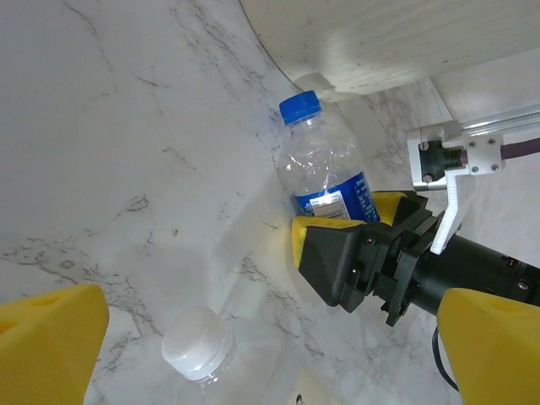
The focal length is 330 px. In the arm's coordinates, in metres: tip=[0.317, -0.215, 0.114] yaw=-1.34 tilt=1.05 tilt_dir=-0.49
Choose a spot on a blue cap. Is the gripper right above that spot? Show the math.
Blue cap: at (305, 105)
Where the gripper would land: (115, 286)
Gap right in the picture ≈ 0.108 m
Gap up in the picture ≈ 0.126 m
Picture right, in the arm's axes = (cos(yaw), sin(yaw)) = (cos(-1.34), sin(-1.34)) = (0.229, -0.973)
Picture up, in the arm's axes = (-sin(yaw), cos(yaw)) = (0.973, 0.229)
Move = gap right · picture right + gap up · picture up = 0.108 · (0.229, -0.973) + 0.126 · (0.973, 0.229) = (0.147, -0.076) m
New position = tip + move = (0.317, -0.215) + (0.147, -0.076) = (0.464, -0.291) m
Distance to move = √(0.147² + (-0.076)²) = 0.165 m
Lined up (within 0.02 m)? 0.165 ≥ 0.02, so no
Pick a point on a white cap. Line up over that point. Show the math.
White cap: at (199, 339)
Where the gripper would land: (115, 286)
Gap right in the picture ≈ 0.024 m
Gap up in the picture ≈ -0.022 m
Picture right, in the arm's axes = (cos(yaw), sin(yaw)) = (cos(-1.34), sin(-1.34)) = (0.229, -0.973)
Picture up, in the arm's axes = (-sin(yaw), cos(yaw)) = (0.973, 0.229)
Move = gap right · picture right + gap up · picture up = 0.024 · (0.229, -0.973) + (-0.022) · (0.973, 0.229) = (-0.016, -0.028) m
New position = tip + move = (0.317, -0.215) + (-0.016, -0.028) = (0.301, -0.243) m
Distance to move = √((-0.016)² + (-0.028)²) = 0.032 m
Lined up before moving (within 0.02 m)? 0.032 ≥ 0.02, so no
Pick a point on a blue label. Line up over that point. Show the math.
Blue label: at (349, 200)
Where the gripper would land: (115, 286)
Gap right in the picture ≈ 0.143 m
Gap up in the picture ≈ 0.060 m
Picture right, in the arm's axes = (cos(yaw), sin(yaw)) = (cos(-1.34), sin(-1.34)) = (0.229, -0.973)
Picture up, in the arm's axes = (-sin(yaw), cos(yaw)) = (0.973, 0.229)
Move = gap right · picture right + gap up · picture up = 0.143 · (0.229, -0.973) + 0.060 · (0.973, 0.229) = (0.091, -0.125) m
New position = tip + move = (0.317, -0.215) + (0.091, -0.125) = (0.408, -0.340) m
Distance to move = √(0.091² + (-0.125)²) = 0.155 m
Lined up before moving (within 0.02 m)? 0.155 ≥ 0.02, so no
